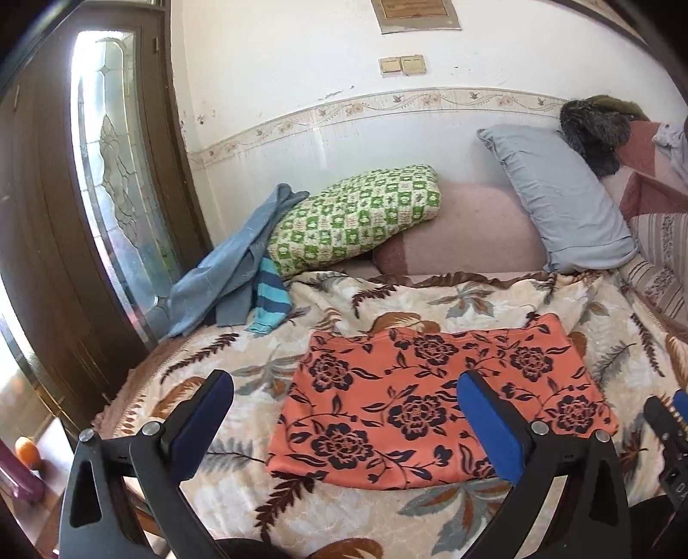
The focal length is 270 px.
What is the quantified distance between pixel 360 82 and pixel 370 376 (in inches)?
40.59

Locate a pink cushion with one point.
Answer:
[465, 227]

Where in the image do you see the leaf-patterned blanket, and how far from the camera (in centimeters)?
(241, 507), 23.9 centimeters

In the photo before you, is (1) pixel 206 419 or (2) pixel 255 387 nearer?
(1) pixel 206 419

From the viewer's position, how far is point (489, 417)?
0.257 ft

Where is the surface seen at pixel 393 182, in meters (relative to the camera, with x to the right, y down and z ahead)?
(0.144, -0.324, 0.698)

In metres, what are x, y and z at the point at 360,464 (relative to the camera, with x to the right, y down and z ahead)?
(0.020, 0.198, 0.264)

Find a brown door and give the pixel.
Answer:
(64, 214)

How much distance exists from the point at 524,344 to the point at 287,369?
0.430 meters

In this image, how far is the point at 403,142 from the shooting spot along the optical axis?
0.870 meters

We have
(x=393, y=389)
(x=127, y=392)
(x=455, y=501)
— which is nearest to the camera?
(x=455, y=501)

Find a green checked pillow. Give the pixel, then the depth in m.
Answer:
(356,214), 0.693 m

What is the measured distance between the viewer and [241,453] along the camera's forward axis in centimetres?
31.3

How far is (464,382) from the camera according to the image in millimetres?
102

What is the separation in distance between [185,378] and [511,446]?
57.4 cm

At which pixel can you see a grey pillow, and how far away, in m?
(559,198), 0.512 m

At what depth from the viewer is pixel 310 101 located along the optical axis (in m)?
0.859

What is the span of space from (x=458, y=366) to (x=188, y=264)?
3.950ft

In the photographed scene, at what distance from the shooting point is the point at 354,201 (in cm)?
71.7

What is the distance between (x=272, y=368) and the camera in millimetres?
473

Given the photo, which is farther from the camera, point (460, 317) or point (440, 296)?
point (440, 296)

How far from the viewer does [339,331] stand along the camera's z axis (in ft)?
1.783
